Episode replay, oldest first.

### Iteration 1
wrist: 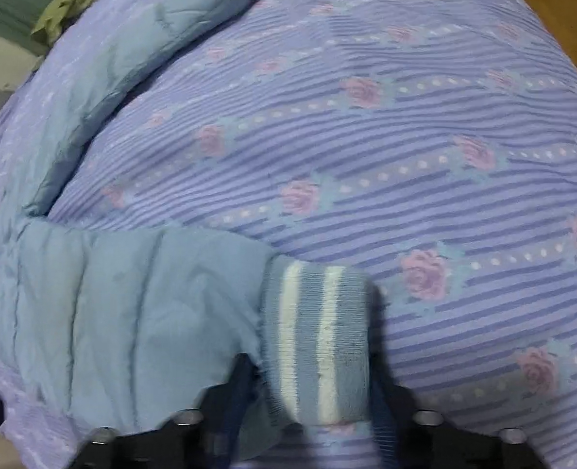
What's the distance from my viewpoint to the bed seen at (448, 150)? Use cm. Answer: approx. 11.4 centimeters
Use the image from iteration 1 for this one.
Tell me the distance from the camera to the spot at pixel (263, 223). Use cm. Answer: approx. 13.2 centimeters
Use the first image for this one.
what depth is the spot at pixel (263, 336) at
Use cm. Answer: approx. 10.3 centimeters

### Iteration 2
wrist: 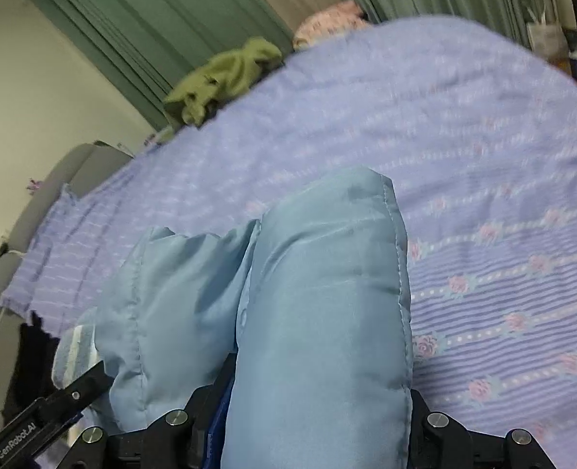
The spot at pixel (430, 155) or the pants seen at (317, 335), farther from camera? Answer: the spot at pixel (430, 155)
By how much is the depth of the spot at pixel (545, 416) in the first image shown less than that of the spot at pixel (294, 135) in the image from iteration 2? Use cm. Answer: 49.9 centimeters
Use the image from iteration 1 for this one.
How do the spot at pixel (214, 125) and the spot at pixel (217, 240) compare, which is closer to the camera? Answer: the spot at pixel (217, 240)
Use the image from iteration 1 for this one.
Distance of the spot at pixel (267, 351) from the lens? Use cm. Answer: approx. 10.0 centimeters
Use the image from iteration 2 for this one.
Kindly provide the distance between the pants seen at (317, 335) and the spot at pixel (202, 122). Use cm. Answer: approx. 121.5 centimeters
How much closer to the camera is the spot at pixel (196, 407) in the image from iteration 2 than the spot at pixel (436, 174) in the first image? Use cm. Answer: 3.5 centimeters
